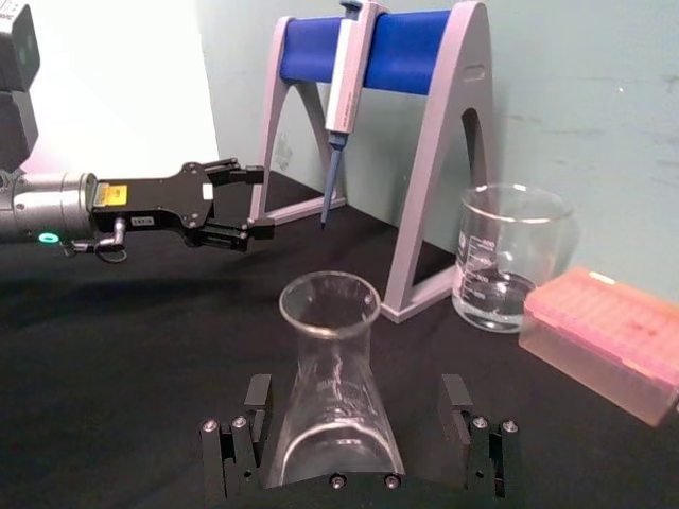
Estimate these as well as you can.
As the crow flies, the point at (610, 197) to the flask at (324, 366) is 32.1 centimeters.
The direct distance between the point at (185, 288) and the point at (422, 82) works out to 32.7 centimeters.
The straight-line distance between the point at (42, 366) and the point at (203, 142) is 82.2 centimeters.
Seen from the camera, the point at (422, 82) lies at a depth of 36.2 centimeters.
Between the flask at (324, 366) and the point at (399, 99), the one lying at greater depth is the point at (399, 99).
From the lens, the point at (673, 269) is about 34.2 centimeters away.
The picture puts the point at (42, 366) at a depth of 36.1 centimeters.
Of the point at (185, 288) and the point at (203, 142), the one sitting further away is the point at (203, 142).
